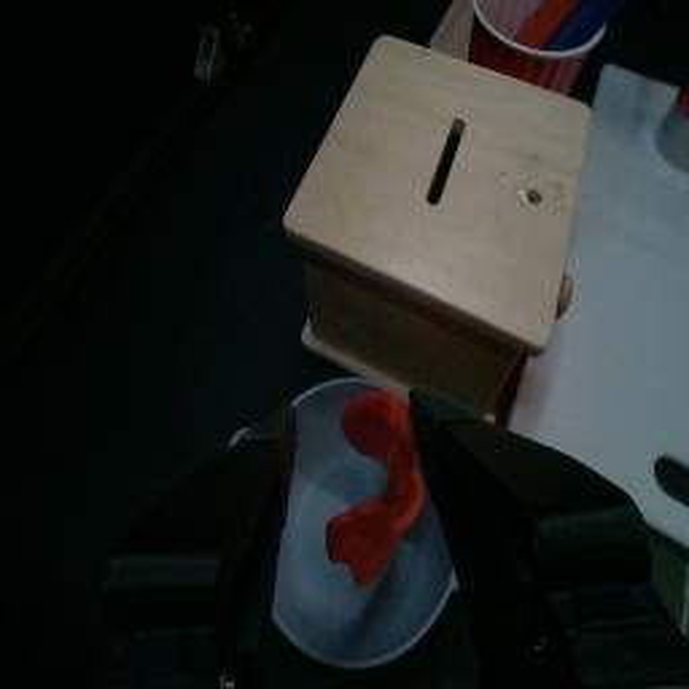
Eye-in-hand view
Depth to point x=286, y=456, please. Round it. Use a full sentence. Point x=286, y=456 lies at roughly 0.13 meters from the camera.
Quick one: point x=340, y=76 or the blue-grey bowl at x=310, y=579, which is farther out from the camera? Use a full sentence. When the blue-grey bowl at x=310, y=579 and point x=340, y=76 are compared by camera distance, the farther is point x=340, y=76.
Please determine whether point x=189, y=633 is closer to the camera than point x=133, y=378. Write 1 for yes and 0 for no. 1
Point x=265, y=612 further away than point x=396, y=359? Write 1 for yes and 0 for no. 0
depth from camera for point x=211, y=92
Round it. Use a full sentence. The z-distance from the camera to point x=211, y=92 is 0.49 meters.
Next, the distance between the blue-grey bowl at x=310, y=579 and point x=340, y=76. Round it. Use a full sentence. The blue-grey bowl at x=310, y=579 and point x=340, y=76 sit about 0.42 meters from each other.
